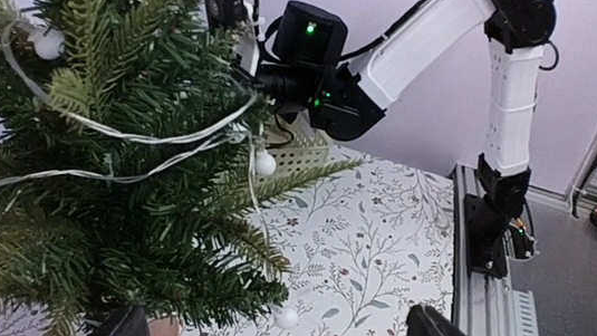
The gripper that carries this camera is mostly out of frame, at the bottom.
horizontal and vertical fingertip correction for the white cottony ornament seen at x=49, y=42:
Left by 4 inches and up by 2 inches
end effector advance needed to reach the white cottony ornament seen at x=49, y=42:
3 inches
